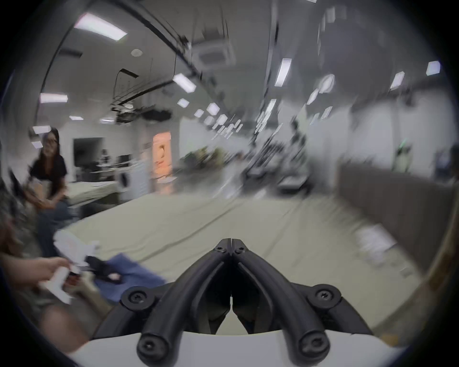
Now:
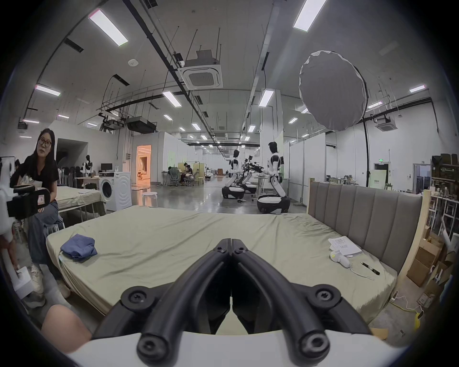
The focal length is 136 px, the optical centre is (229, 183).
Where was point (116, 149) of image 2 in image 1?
[134, 140]
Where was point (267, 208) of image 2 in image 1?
[290, 191]
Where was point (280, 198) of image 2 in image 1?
[304, 179]
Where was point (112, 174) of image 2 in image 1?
[126, 165]
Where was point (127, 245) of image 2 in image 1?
[136, 237]
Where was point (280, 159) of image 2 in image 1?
[302, 138]
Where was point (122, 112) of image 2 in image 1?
[135, 104]
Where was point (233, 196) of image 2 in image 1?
[255, 179]
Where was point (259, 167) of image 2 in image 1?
[281, 147]
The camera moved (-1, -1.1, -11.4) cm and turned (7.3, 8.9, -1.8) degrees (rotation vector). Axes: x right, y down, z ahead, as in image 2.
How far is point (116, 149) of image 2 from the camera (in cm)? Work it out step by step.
In image 1: (134, 140)
Lens distortion: too large to triangulate
Depth ≈ 599.7 cm
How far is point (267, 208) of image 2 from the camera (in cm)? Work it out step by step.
In image 1: (290, 191)
Lens distortion: small
With the camera's turn undone = (290, 191) rotated by (-7.3, -8.9, 1.8) degrees = (266, 209)
Disparity in x = 266 − 267 = -1 px, too small to triangulate
Depth ≈ 278.0 cm
